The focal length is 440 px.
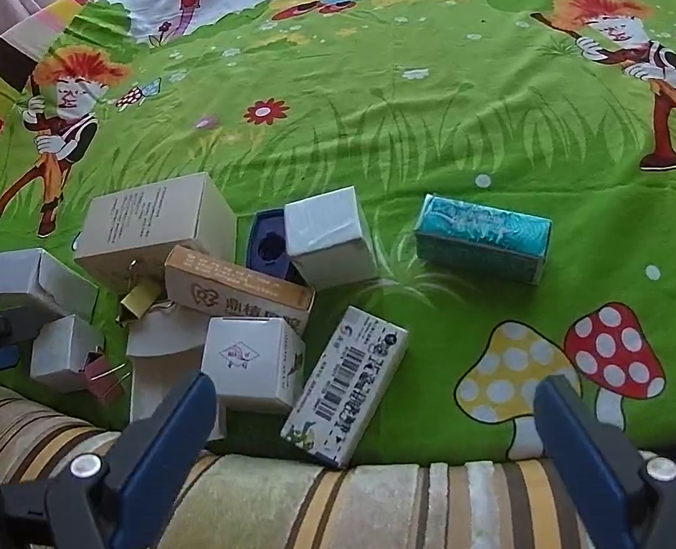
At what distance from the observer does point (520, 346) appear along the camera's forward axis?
0.213m

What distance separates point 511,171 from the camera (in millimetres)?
262

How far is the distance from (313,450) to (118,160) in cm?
32.8

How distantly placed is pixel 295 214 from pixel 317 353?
0.249 ft

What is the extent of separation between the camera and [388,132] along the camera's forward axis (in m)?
0.300

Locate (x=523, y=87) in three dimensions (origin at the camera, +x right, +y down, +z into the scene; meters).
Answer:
(0.140, -0.143, 0.294)

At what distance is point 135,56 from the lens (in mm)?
475

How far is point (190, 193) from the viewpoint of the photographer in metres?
0.250

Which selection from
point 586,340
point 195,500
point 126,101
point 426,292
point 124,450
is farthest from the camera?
point 126,101

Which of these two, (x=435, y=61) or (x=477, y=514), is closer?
(x=477, y=514)

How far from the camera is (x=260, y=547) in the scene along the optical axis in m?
0.140

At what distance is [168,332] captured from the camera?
241mm

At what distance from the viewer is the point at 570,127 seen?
268mm

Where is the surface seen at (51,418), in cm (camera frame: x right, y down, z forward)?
(-18.1, 9.2, 22.4)

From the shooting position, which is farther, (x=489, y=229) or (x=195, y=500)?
(x=489, y=229)

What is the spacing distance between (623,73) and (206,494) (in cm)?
40.7

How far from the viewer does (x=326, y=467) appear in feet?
0.636

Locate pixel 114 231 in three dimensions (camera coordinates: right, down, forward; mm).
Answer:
(-140, -25, 250)

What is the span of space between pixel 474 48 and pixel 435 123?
102 millimetres

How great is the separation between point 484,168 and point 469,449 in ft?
0.565

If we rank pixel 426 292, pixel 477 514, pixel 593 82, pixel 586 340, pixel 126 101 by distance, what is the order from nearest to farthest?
pixel 477 514, pixel 586 340, pixel 426 292, pixel 593 82, pixel 126 101

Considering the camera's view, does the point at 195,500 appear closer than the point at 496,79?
Yes

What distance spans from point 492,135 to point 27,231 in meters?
0.424
